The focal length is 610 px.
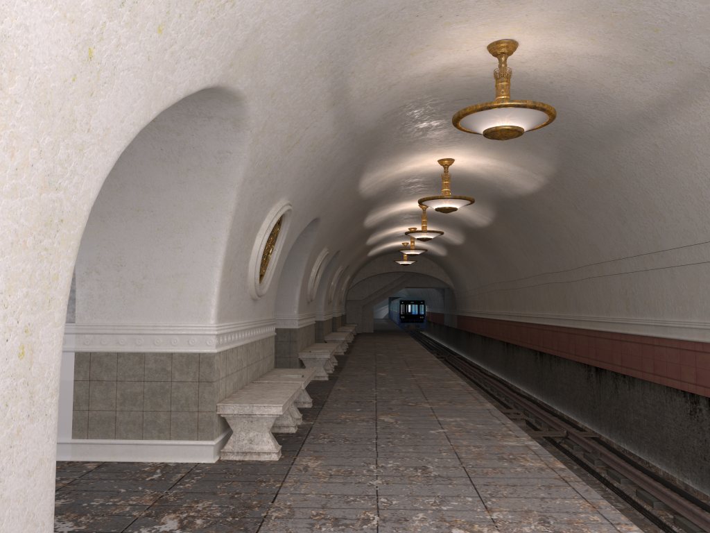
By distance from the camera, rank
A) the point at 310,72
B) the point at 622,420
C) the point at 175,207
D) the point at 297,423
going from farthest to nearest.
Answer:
the point at 622,420
the point at 297,423
the point at 175,207
the point at 310,72

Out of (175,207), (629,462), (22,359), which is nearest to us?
(22,359)

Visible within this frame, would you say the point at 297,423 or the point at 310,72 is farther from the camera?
the point at 297,423

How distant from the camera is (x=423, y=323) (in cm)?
4689

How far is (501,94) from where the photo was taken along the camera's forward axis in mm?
6065

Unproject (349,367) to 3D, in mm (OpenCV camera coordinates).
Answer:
(-134, 2298, 14007)

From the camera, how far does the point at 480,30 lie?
5.77 m

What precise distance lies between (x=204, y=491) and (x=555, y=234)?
31.1ft

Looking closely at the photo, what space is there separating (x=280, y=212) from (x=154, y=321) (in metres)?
1.99

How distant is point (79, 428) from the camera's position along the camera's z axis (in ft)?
18.2

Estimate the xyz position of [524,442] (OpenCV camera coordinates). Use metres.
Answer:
(1.76, 1.82, 6.37)

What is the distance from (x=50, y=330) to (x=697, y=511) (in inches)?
270

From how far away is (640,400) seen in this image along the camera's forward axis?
32.2 ft

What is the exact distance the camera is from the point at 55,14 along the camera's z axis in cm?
222

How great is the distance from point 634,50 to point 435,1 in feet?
6.88

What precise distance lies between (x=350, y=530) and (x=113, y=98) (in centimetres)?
284

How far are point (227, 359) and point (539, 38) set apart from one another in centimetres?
435

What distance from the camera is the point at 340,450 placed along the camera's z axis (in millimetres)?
5995

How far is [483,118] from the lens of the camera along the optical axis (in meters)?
5.88

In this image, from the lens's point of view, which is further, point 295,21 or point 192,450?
point 192,450

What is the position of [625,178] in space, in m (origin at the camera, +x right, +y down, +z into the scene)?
(3.64, -1.18, 8.30)

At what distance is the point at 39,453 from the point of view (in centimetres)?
268

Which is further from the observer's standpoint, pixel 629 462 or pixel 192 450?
pixel 629 462
